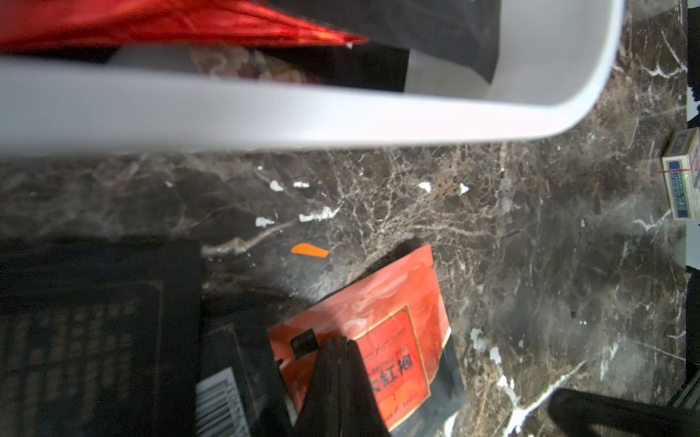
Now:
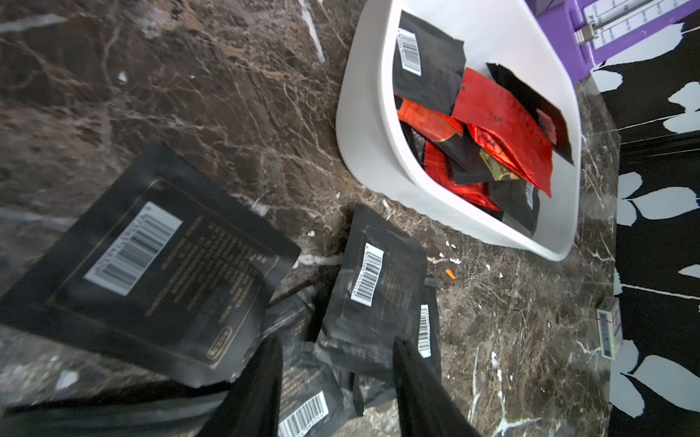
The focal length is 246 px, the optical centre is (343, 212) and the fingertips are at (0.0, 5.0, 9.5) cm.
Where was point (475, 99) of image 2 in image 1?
out of view
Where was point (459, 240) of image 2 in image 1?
[321, 163]
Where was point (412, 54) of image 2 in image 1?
out of view
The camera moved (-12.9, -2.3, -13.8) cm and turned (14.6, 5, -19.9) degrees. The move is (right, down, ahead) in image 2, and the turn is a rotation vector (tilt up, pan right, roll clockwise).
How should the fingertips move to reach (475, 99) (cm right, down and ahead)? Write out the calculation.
Same point in image 1: out of view, so can't triangulate
Depth: about 18.3 cm
Right of the camera: about 9.9 cm
Down from the camera: about -7.9 cm
From the fingertips = (right, down, depth) - fingertips = (9.9, -7.9, 18.3) - (0.0, 5.0, 9.5) = (9.9, -12.9, 8.8) cm
If I closed now, would that point be between the fingertips? no
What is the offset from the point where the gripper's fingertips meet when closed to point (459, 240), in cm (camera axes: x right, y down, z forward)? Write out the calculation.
Same point in image 1: (321, 163)
Lens distortion: small
With the camera's turn undone = (321, 163) rotated by (-14.6, -5, 19.9) degrees = (307, 217)
Disparity in x = 307 - 459 = -152 px
Pixels from centre = 307 - 343 = -36 px
Depth = (focal length * move right - pixels from centre * move ahead) / disparity = (246 * (-12.9) - (-36) * (-13.8)) / (-152) = (-3173.4 - 496.8) / (-152) = -3670.2 / (-152) = 24.1 cm
Right of the camera = (x - centre x) * depth / focal length = (459 - 343) * 24.1 / 246 = 11.4 cm
Down from the camera = (y - centre y) * depth / focal length = (240 - 212) * 24.1 / 246 = 2.7 cm
From the fingertips = (right, down, depth) - fingertips = (11.4, 2.7, 24.1) - (0.0, 5.0, 9.5) = (11.4, -2.3, 14.6) cm
If I closed now, would that point be between the fingertips? no
